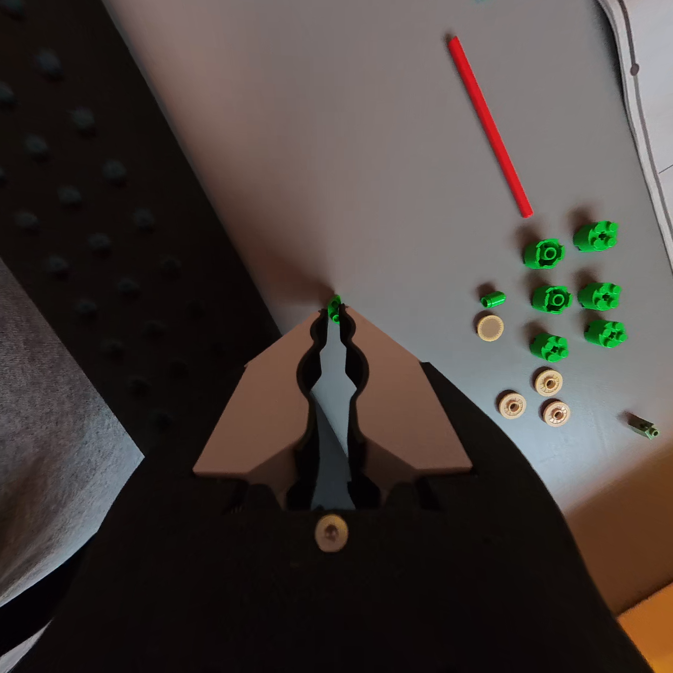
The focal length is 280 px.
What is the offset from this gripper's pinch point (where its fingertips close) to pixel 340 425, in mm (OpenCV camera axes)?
(4, 69, 25)

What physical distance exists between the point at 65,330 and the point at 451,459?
0.176 m

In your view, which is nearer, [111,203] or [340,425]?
[111,203]

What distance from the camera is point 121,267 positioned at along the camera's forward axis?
0.132m

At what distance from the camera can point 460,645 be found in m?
0.039

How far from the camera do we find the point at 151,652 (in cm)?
3.8

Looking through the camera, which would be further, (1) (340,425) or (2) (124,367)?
(1) (340,425)

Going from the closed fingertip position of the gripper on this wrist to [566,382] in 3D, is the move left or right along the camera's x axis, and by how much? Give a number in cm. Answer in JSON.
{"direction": "right", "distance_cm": 15.1}

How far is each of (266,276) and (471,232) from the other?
0.119m

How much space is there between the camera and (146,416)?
0.487ft

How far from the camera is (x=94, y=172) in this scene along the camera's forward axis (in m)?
0.123

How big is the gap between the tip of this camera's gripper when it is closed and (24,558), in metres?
0.257

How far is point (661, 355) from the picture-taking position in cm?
18.4

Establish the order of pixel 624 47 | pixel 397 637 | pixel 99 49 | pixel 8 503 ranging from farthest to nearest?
pixel 8 503
pixel 624 47
pixel 99 49
pixel 397 637

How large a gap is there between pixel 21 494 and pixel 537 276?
1.100ft

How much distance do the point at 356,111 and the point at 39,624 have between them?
0.528 metres

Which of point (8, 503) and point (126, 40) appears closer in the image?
point (126, 40)

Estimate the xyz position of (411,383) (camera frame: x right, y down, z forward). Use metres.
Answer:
(0.024, 0.015, 0.088)

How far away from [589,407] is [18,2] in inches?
13.80

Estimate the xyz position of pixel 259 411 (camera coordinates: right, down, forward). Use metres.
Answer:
(-0.022, 0.021, 0.079)

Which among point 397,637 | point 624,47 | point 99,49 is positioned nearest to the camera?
point 397,637

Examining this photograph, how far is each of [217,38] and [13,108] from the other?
9.2 cm

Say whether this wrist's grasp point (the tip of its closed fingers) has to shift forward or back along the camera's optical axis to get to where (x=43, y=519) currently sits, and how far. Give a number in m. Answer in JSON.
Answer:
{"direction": "forward", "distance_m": 0.030}

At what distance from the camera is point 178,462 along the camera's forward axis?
6.6cm

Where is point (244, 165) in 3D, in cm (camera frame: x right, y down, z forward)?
(-4.8, -8.8, 14.5)

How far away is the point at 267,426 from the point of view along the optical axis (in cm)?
7.5

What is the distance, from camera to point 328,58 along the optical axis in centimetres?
13.8
